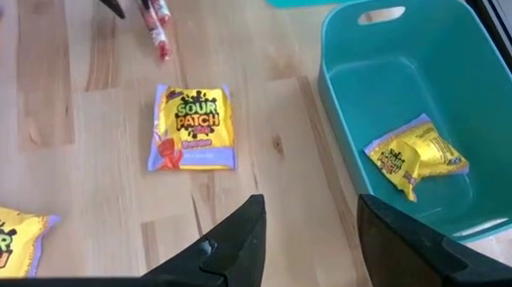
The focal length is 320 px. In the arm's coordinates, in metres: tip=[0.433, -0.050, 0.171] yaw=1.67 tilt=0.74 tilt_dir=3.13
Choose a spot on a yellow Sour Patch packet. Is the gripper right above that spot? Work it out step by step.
Yellow Sour Patch packet: pixel (193, 136)
Spot straight below the gripper: (280, 255)
Gap right in the picture ≈ -0.078 m
Gap up in the picture ≈ 0.095 m
Picture right, in the arm's axes = (cos(yaw), sin(yaw)) = (cos(1.67), sin(1.67)) = (-0.099, 0.995)
Picture up, in the arm's axes = (-sin(yaw), cos(yaw)) = (-0.995, -0.099)
Move = gap right × picture right + gap up × picture up = -0.078 × (-0.099, 0.995) + 0.095 × (-0.995, -0.099) = (-0.087, -0.087) m
Target = tip + move = (0.433, -0.050) + (-0.087, -0.087) = (0.346, -0.137) m
Length of the move = √((-0.087)² + (-0.087)²) = 0.123 m
Lined up (within 0.02 m)? 0.123 ≥ 0.02, so no
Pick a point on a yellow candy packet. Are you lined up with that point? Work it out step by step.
Yellow candy packet: pixel (440, 160)
Spot straight below the gripper: (280, 255)
Gap right in the picture ≈ 0.136 m
Gap up in the picture ≈ 0.079 m
Picture right, in the arm's axes = (cos(yaw), sin(yaw)) = (cos(1.67), sin(1.67)) = (-0.099, 0.995)
Picture up, in the arm's axes = (-sin(yaw), cos(yaw)) = (-0.995, -0.099)
Move = gap right × picture right + gap up × picture up = 0.136 × (-0.099, 0.995) + 0.079 × (-0.995, -0.099) = (-0.092, 0.127) m
Target = tip + move = (0.433, -0.050) + (-0.092, 0.127) = (0.341, 0.077) m
Length of the move = √((-0.092)² + 0.127²) = 0.157 m
Lined up (within 0.02 m)? 0.157 ≥ 0.02, so no
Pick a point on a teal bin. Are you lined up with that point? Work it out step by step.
Teal bin: pixel (411, 65)
Spot straight below the gripper: (280, 255)
Gap right in the picture ≈ 0.136 m
Gap up in the picture ≈ 0.196 m
Picture right, in the arm's axes = (cos(yaw), sin(yaw)) = (cos(1.67), sin(1.67)) = (-0.099, 0.995)
Picture up, in the arm's axes = (-sin(yaw), cos(yaw)) = (-0.995, -0.099)
Move = gap right × picture right + gap up × picture up = 0.136 × (-0.099, 0.995) + 0.196 × (-0.995, -0.099) = (-0.208, 0.116) m
Target = tip + move = (0.433, -0.050) + (-0.208, 0.116) = (0.225, 0.066) m
Length of the move = √((-0.208)² + 0.116²) = 0.238 m
Lined up (within 0.02 m)? 0.238 ≥ 0.02, so no
